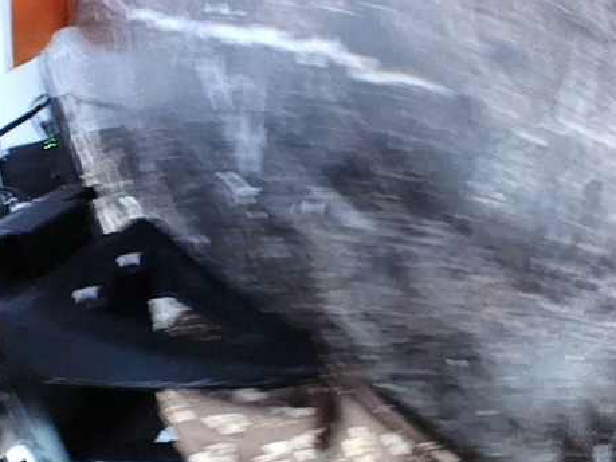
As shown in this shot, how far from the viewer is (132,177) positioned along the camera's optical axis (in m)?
0.247

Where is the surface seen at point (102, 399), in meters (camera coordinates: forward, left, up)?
(0.137, 0.069, -0.056)

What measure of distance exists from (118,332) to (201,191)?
0.245 ft

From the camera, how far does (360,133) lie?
9.6 centimetres

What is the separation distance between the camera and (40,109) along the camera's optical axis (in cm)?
45.9

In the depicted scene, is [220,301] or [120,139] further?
[120,139]

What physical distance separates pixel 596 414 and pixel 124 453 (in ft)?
0.421

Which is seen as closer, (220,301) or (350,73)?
(350,73)

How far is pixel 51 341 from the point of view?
10.1 centimetres

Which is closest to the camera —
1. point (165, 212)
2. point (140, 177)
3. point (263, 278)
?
point (263, 278)

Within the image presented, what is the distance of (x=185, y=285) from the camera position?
0.440 ft

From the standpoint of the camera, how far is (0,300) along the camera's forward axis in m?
0.105

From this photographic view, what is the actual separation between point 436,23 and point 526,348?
0.193ft

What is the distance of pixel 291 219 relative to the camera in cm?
12.4

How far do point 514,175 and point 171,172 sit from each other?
0.156 m

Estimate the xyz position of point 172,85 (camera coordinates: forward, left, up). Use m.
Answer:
(0.172, 0.054, 0.059)

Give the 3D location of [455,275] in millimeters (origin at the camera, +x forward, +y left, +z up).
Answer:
(83, -28, -8)

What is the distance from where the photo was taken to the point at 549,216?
6.5cm

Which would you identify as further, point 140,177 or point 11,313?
point 140,177

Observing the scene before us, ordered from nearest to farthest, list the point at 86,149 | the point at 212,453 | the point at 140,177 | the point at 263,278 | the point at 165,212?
the point at 212,453, the point at 263,278, the point at 165,212, the point at 140,177, the point at 86,149

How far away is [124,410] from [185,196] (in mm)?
89

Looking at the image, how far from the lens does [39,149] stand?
0.415 m
